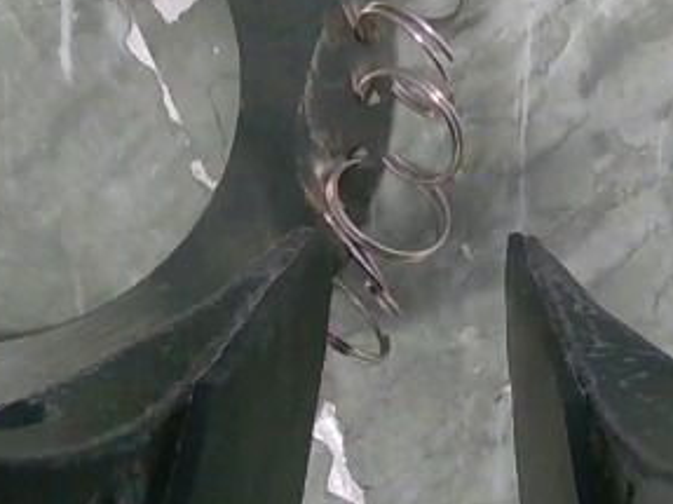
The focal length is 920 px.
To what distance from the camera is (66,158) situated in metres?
0.164

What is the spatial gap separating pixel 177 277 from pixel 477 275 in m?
0.056

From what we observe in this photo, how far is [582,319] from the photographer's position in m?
0.101

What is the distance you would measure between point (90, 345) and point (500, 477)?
0.085m

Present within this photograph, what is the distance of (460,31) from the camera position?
16.6 centimetres

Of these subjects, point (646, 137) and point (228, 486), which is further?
point (646, 137)

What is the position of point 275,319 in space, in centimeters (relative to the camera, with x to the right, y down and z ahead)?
(-0.7, 0.8, 11.1)

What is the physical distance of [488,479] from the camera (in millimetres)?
192

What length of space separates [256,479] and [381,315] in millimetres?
77

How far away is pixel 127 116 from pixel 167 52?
0.043 feet

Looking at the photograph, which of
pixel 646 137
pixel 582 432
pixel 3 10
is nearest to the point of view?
pixel 582 432

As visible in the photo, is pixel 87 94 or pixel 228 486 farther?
pixel 87 94

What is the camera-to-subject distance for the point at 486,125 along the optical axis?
17.1cm

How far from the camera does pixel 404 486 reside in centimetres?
19.0

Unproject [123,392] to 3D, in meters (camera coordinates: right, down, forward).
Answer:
(-0.019, 0.012, 0.087)

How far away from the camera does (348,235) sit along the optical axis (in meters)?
0.170

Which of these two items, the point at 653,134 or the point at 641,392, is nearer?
the point at 641,392

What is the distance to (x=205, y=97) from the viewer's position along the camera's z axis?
0.537ft

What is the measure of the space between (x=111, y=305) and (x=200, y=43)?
4.8cm

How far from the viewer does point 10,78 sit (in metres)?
0.159

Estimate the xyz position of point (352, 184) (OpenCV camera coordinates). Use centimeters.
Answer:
(0.3, -1.3, 16.8)

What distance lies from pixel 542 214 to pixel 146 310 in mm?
76

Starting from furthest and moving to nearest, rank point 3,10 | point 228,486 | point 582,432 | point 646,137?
point 646,137, point 3,10, point 228,486, point 582,432
